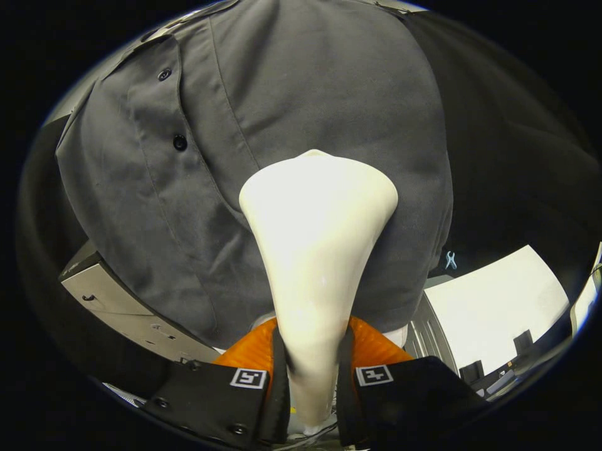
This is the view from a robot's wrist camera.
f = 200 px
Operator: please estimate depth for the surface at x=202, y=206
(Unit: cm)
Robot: around 16.6 cm
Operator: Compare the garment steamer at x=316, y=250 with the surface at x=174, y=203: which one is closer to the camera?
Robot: the garment steamer at x=316, y=250
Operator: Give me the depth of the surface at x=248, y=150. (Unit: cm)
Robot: around 15.1 cm
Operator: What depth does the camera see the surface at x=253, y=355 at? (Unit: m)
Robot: around 0.077 m
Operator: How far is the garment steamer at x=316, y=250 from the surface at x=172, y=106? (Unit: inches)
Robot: around 7.8 in
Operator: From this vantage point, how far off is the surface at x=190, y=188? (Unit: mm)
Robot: around 163 mm
